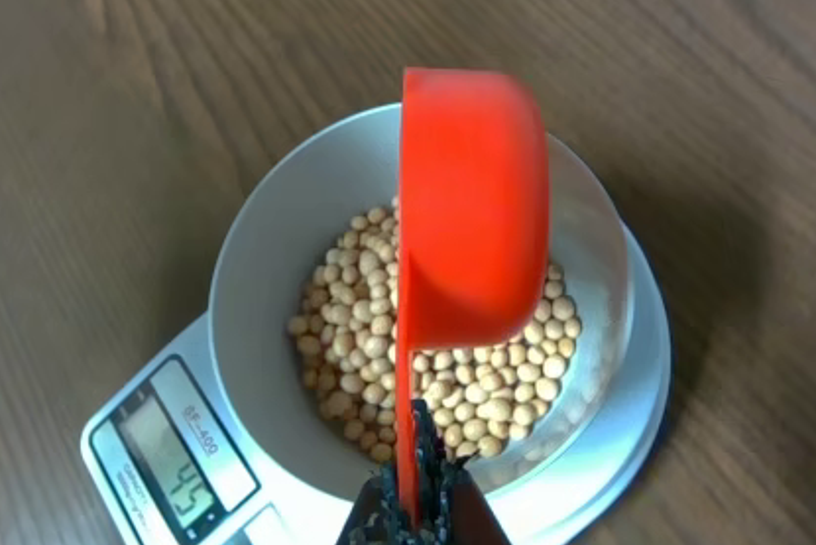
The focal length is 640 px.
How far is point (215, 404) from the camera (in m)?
0.25
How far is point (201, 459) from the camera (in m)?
0.24
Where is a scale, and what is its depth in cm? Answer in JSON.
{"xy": [231, 528], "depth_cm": 23.4}
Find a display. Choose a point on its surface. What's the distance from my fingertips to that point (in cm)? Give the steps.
Where the fingertips would meet: at (399, 534), depth: about 9.5 cm
Display: at (168, 459), depth: about 24.9 cm
Forward = object depth - fingertip depth = 24.9 - 9.5 = 15.4 cm
Right of the fingertips: about -9.1 cm
Down from the fingertips: about 2.8 cm
Straight-line distance = sqrt(forward^2 + right^2 + down^2) = sqrt(15.4^2 + (-9.1)^2 + 2.8^2) = 18.1 cm
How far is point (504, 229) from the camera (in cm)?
10.0
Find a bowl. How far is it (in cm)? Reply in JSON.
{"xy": [335, 178], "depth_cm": 20.9}
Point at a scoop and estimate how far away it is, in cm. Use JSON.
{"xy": [474, 197], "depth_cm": 9.9}
